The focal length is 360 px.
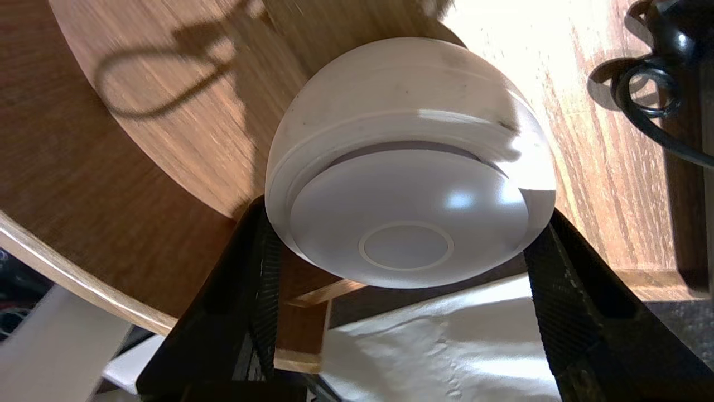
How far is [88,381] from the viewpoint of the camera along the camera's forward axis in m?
0.217

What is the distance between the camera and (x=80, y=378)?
0.213 meters
